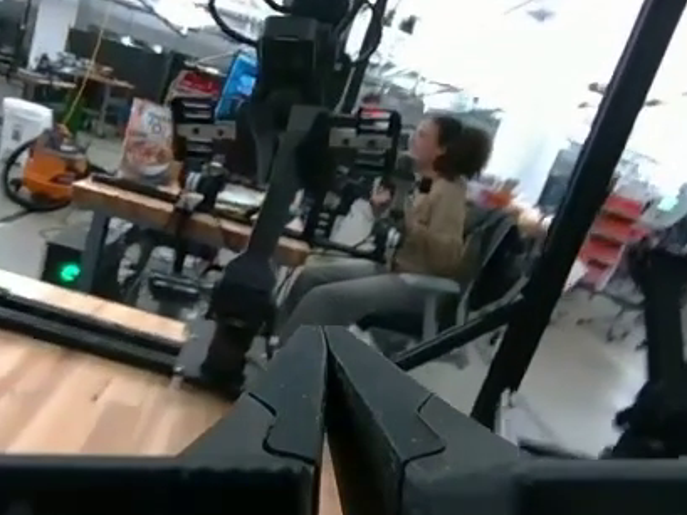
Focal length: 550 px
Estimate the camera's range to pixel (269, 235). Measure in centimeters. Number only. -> 70.6
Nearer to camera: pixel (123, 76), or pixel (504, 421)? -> pixel (504, 421)
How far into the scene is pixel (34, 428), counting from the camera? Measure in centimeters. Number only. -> 51.8
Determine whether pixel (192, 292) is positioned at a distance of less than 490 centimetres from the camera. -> Yes.
